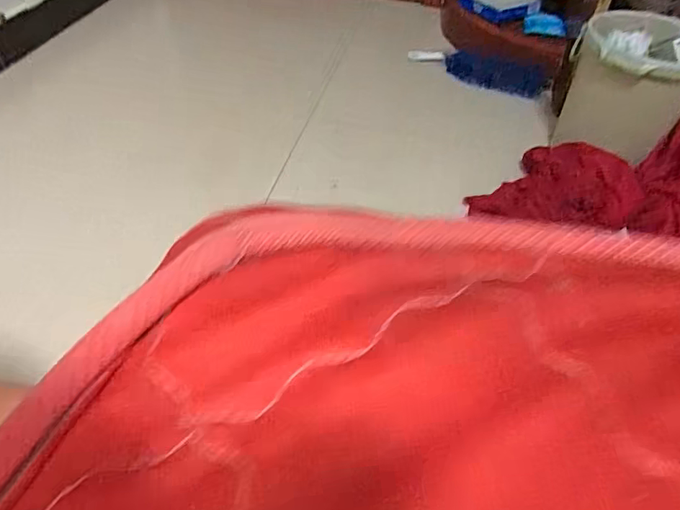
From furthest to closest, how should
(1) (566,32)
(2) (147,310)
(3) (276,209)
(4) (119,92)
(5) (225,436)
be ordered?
(4) (119,92) → (1) (566,32) → (3) (276,209) → (2) (147,310) → (5) (225,436)

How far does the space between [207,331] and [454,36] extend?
130.3cm

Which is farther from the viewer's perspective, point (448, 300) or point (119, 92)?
point (119, 92)

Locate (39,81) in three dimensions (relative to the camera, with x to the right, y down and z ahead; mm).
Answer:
(-829, -479, 1393)

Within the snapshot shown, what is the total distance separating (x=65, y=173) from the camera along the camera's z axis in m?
1.436

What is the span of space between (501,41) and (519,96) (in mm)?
164

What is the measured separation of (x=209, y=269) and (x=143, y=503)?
0.088 meters

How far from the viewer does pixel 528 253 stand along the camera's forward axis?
209mm

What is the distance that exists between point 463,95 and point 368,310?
1194 millimetres

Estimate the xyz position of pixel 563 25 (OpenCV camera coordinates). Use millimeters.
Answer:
(532, -545, 1201)

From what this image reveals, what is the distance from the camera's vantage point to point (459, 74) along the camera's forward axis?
1290 millimetres

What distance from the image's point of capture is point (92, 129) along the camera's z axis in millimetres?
1422

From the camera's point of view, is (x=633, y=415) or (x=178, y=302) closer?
(x=633, y=415)

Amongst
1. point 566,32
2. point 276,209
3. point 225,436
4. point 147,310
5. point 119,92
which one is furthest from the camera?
point 119,92

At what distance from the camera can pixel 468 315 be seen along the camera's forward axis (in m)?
0.184

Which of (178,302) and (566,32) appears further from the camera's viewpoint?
(566,32)

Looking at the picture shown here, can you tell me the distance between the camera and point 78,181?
1.447m

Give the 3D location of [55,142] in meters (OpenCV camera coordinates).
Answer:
(-0.804, -0.316, 1.427)

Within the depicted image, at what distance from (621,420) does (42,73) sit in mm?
1638

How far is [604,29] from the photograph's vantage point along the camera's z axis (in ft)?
3.094

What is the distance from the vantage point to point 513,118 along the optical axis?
1.221 m

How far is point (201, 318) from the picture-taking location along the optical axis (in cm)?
18.6

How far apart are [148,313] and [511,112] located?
1.195 meters
